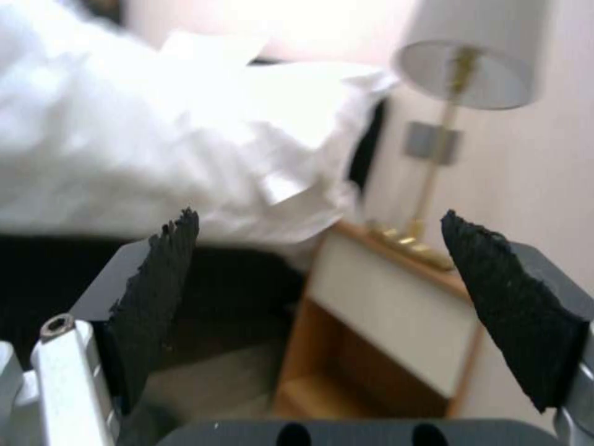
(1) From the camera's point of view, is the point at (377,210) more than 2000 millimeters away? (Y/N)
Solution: N
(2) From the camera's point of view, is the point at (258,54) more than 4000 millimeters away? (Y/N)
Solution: N
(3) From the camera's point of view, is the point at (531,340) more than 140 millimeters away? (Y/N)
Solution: N
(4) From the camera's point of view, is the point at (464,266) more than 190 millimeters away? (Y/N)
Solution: N
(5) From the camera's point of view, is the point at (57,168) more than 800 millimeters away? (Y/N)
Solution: N
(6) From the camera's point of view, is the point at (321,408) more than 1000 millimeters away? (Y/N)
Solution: N
